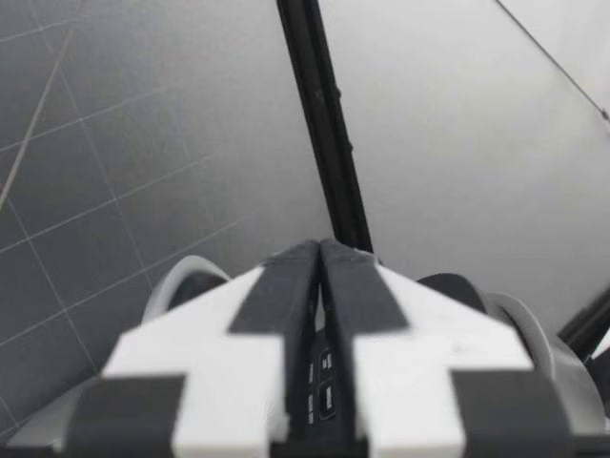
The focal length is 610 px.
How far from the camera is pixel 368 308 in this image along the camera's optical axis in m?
0.078

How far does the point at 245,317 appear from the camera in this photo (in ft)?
0.244

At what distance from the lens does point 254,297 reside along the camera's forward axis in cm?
8.1

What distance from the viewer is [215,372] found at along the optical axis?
0.062 metres

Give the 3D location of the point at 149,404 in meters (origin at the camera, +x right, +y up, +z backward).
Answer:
(-0.017, -0.017, -0.057)

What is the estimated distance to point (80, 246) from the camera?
0.369m

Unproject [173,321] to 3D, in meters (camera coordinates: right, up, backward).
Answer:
(-0.018, -0.012, -0.074)

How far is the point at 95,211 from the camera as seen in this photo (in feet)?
1.212

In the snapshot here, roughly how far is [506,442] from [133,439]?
33 mm

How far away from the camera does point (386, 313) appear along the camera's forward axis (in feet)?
0.249

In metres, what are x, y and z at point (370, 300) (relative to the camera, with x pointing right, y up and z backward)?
(0.006, -0.010, -0.080)

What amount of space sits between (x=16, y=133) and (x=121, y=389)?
321 millimetres

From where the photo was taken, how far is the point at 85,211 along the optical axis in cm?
36.7

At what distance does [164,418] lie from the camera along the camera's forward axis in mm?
56

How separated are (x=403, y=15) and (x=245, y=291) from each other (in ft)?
1.379
